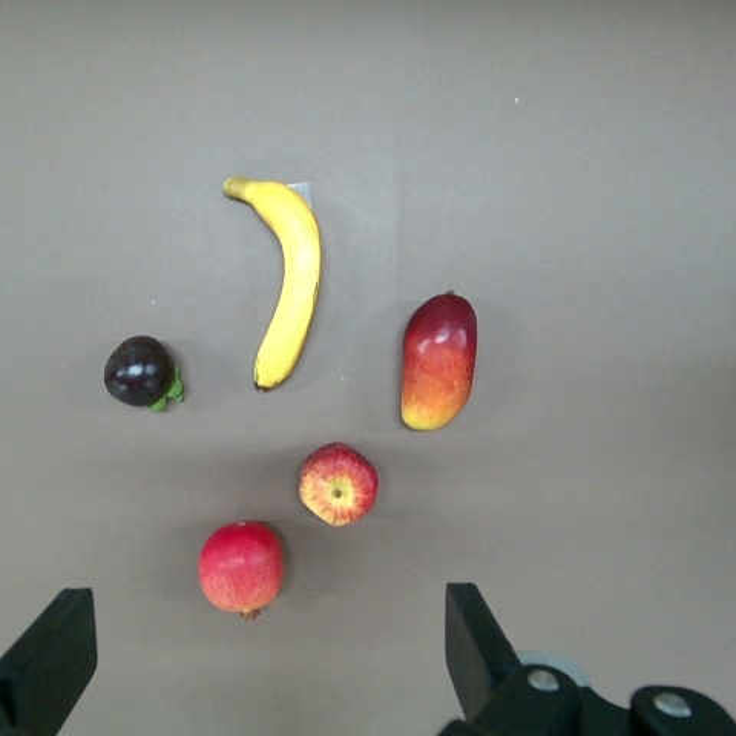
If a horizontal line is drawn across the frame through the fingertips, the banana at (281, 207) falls above it.
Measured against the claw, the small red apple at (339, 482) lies right.
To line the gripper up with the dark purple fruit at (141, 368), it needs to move 13.5 cm to the left.
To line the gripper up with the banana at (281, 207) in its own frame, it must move 17.4 cm up.
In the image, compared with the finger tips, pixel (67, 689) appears lower.
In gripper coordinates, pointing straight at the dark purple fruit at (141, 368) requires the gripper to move up.
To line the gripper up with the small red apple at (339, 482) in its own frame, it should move 3.4 cm to the right and 5.9 cm down.
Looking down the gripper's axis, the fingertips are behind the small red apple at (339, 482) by 33.8 cm.
